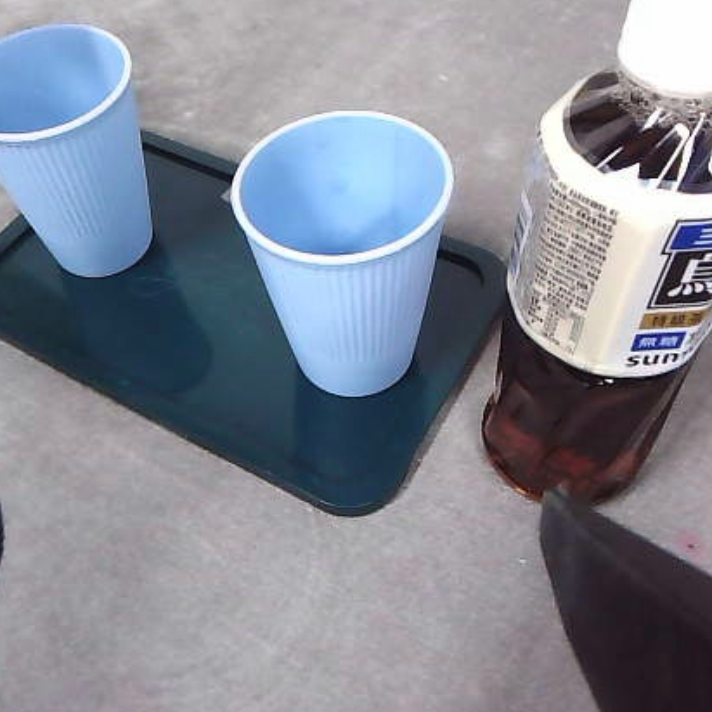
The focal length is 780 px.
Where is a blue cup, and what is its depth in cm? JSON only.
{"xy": [42, 101], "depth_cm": 39.1}
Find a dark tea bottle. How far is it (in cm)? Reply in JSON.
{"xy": [659, 168], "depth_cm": 18.9}
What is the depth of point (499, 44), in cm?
50.1
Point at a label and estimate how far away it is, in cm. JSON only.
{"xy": [624, 264], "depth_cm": 20.5}
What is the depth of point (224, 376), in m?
0.37
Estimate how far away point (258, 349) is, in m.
0.38
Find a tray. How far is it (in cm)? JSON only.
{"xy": [177, 335], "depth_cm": 38.8}
